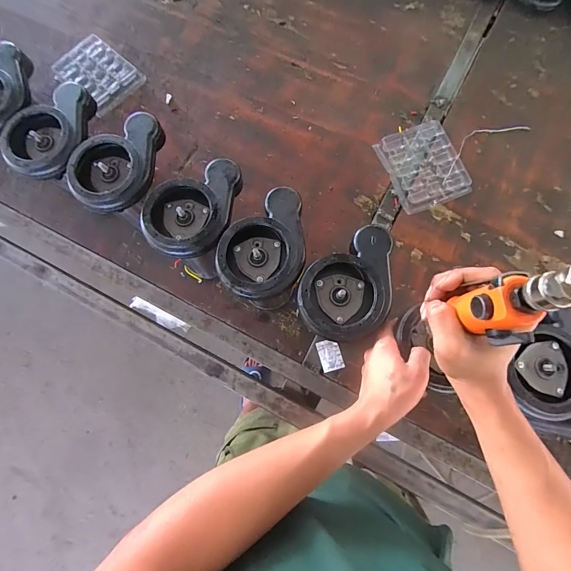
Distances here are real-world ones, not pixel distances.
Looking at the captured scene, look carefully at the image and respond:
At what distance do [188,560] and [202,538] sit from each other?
17 mm

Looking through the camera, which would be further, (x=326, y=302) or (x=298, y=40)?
(x=298, y=40)

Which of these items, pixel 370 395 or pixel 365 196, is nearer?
pixel 370 395

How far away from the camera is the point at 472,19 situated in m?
0.769

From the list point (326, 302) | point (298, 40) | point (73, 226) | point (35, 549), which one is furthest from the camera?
point (35, 549)

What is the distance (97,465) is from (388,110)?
157.7cm

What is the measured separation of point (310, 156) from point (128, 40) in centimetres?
55.3

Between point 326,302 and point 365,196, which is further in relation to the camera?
point 365,196

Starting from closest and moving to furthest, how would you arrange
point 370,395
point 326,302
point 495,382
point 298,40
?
1. point 495,382
2. point 370,395
3. point 326,302
4. point 298,40

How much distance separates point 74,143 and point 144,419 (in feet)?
3.835

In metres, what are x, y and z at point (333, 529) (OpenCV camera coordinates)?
(0.046, 0.232, 0.308)

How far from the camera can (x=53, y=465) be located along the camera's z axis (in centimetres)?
136.5

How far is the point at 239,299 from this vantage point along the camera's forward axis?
0.620m

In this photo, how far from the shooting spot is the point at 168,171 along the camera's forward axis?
27.54 inches

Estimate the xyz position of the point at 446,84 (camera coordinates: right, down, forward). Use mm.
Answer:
(363, -454, 730)

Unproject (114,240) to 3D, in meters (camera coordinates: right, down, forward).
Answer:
(-0.363, -0.095, 0.688)

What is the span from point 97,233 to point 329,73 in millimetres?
615

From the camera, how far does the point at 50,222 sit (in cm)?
68.7

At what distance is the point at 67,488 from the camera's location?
1302 millimetres

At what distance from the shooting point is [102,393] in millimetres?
1475

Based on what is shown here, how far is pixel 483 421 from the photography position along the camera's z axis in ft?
0.982

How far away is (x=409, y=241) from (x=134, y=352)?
4.362 ft

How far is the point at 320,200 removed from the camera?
2.187 ft
